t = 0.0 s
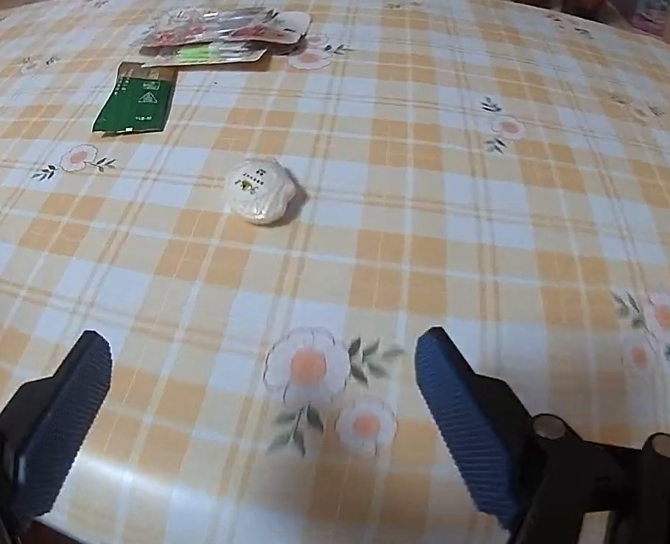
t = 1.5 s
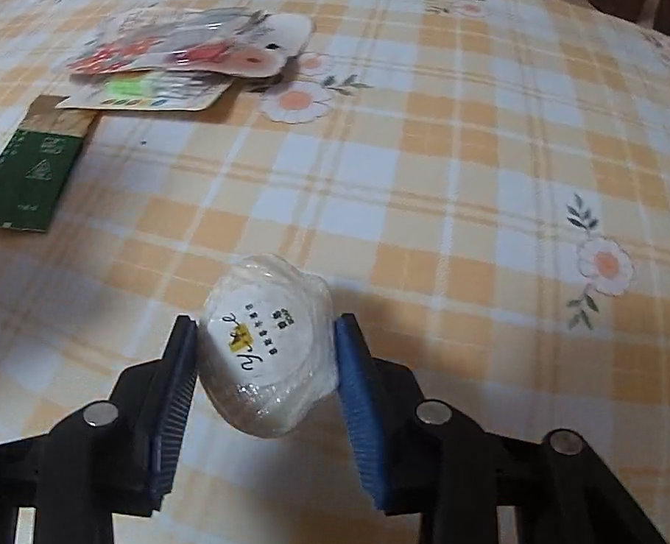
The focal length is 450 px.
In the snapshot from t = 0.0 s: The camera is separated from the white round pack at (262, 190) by 25 cm.
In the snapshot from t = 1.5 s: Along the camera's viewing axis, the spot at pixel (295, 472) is 14 cm out.
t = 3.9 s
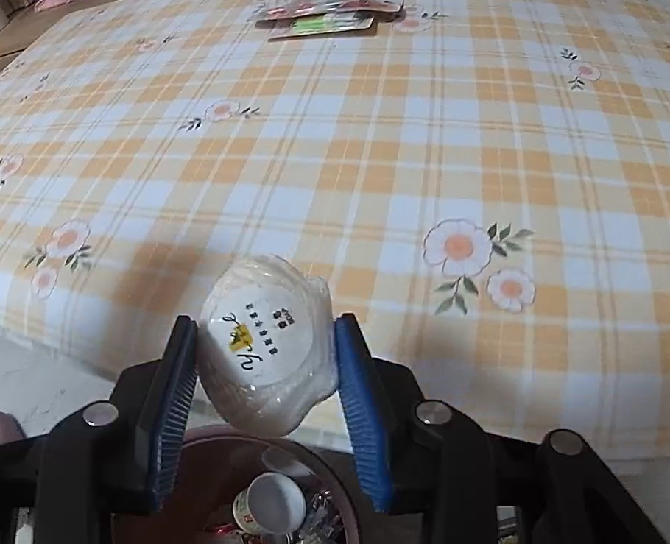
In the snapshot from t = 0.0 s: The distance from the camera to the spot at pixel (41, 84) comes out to 36 cm.
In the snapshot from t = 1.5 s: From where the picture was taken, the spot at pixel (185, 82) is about 22 cm away.
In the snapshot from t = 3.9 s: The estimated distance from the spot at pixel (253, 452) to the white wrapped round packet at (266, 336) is 43 cm.
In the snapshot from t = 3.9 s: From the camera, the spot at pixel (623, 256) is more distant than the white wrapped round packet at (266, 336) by 11 cm.
